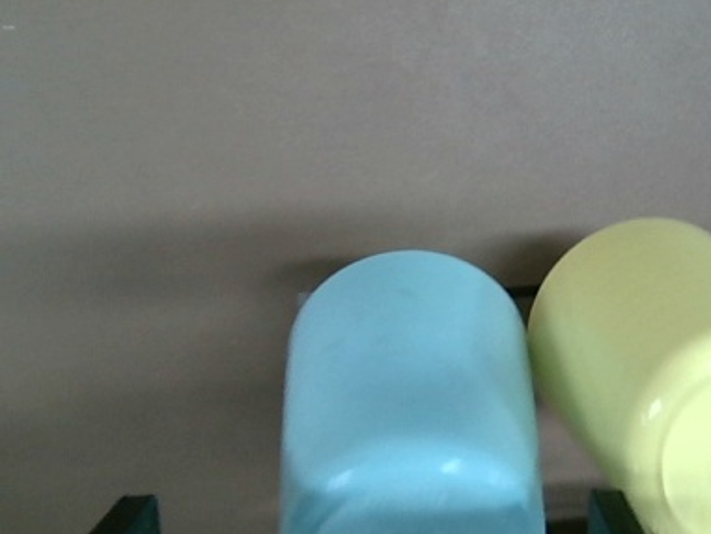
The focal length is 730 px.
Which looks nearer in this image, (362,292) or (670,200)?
(362,292)

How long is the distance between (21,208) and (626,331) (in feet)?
0.816

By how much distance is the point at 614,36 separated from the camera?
284mm

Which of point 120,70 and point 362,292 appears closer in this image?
point 362,292

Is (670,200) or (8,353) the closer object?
(670,200)

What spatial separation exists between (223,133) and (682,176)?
193mm

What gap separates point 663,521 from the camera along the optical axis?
0.156 metres

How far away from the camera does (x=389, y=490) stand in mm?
160

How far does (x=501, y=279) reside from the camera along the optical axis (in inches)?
12.07

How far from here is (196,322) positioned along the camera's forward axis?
0.316 m

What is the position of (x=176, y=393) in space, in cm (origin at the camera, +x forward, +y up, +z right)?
(32.2, -5.4, -7.6)

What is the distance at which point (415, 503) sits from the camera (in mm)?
160

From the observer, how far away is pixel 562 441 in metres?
0.318

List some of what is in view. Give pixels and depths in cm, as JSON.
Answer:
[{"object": "light blue cup", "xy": [413, 475], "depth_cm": 15.9}]

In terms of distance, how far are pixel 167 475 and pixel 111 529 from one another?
0.648ft

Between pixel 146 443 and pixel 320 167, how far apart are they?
0.468 feet

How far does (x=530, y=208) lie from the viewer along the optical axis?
0.983ft

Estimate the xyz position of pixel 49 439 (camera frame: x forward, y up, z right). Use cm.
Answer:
(32.9, -7.4, -13.2)
